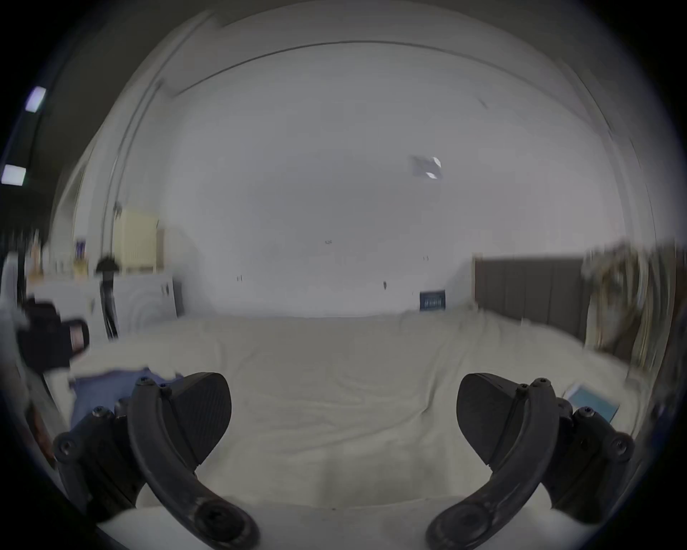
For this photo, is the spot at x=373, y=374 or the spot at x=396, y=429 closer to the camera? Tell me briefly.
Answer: the spot at x=396, y=429
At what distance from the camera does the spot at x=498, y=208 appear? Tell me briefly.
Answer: 114.1 cm from the camera.
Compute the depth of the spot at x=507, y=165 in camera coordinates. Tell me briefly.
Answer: Somewhere near 111.1 cm.
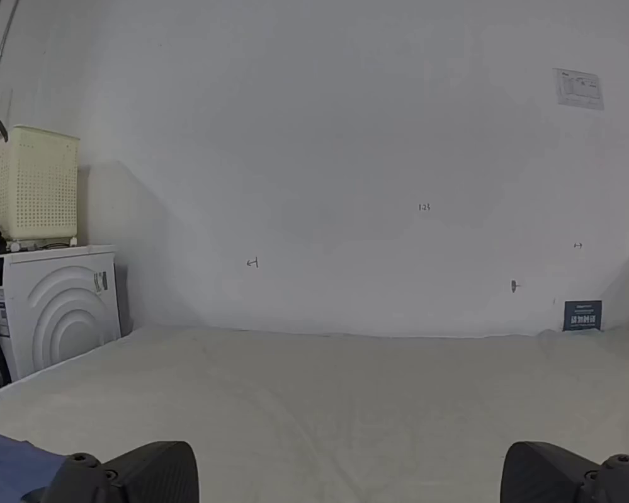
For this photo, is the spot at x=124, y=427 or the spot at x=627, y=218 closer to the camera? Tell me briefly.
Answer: the spot at x=124, y=427
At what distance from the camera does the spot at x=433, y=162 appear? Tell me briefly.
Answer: 122.8 cm from the camera.
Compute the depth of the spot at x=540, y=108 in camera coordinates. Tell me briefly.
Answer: Somewhere near 113.2 cm.
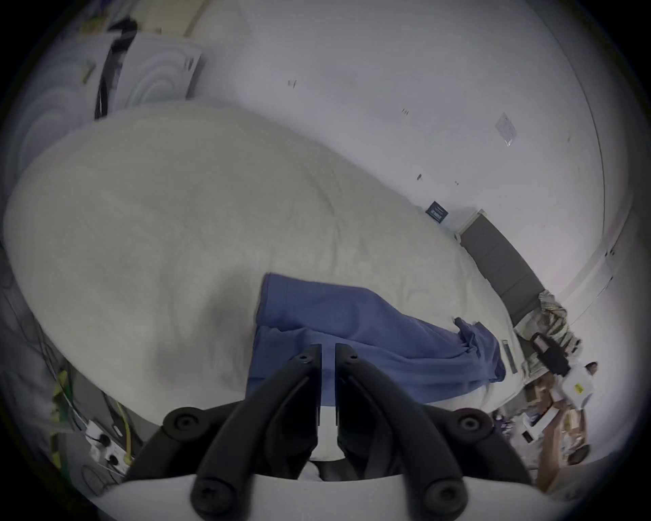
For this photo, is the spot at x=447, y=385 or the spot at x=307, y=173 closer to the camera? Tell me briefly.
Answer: the spot at x=447, y=385
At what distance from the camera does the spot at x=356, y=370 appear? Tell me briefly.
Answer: 7.3 cm from the camera.
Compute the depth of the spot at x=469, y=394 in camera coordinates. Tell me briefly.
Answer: Somewhere near 27.0 cm.
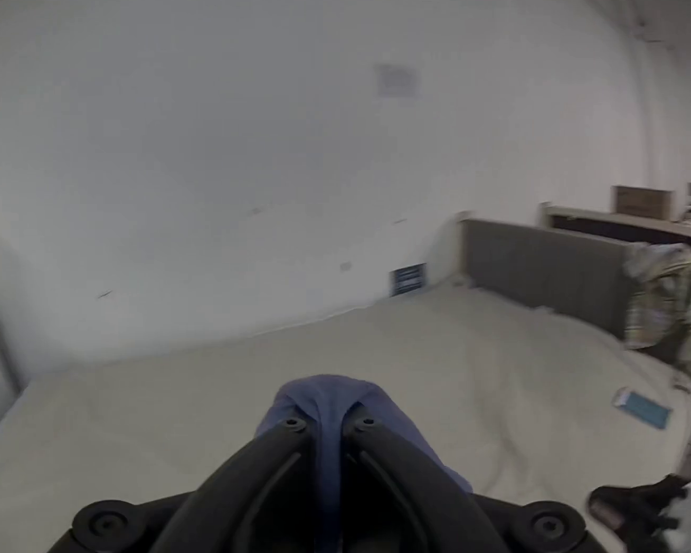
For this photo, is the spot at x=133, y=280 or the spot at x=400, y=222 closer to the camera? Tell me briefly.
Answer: the spot at x=133, y=280
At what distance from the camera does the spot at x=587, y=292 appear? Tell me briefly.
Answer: 78.1 cm from the camera.
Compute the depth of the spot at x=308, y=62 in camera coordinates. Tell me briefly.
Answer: Somewhere near 100.4 cm.
